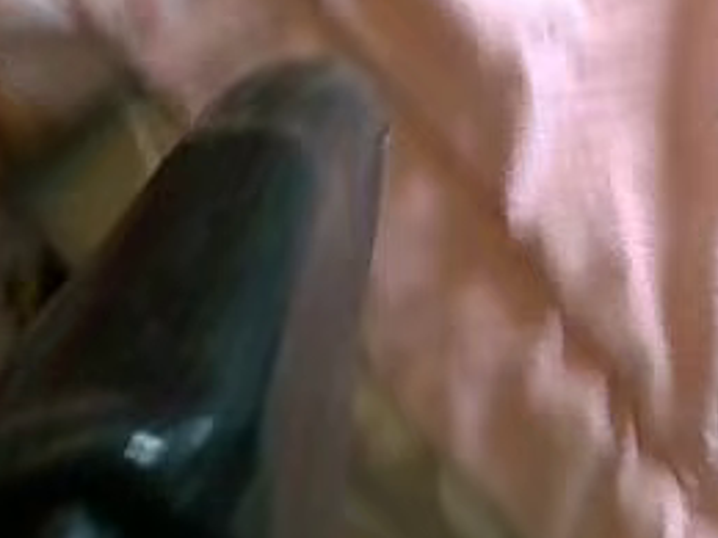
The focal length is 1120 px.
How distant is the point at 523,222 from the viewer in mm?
292

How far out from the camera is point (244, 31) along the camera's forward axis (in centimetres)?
32.7

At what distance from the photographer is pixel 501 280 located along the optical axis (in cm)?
29.6

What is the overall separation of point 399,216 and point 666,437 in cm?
9.7

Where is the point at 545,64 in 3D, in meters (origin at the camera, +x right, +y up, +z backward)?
(0.051, 0.057, -0.299)

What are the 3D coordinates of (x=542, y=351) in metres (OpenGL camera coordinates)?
(0.048, -0.022, -0.289)

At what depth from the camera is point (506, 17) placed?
30.2 cm

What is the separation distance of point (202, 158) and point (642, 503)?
8.81 inches

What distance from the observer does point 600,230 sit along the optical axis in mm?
286

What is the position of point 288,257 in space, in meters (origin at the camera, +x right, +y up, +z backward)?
(-0.004, 0.001, -0.068)

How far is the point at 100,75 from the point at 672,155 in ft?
0.567

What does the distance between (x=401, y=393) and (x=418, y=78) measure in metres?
0.089

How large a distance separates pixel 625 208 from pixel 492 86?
50mm

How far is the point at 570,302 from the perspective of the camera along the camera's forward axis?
0.285 metres

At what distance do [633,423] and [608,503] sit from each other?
0.071 feet

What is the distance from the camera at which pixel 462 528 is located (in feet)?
1.084

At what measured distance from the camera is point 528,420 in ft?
0.954

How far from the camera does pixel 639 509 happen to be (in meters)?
0.272
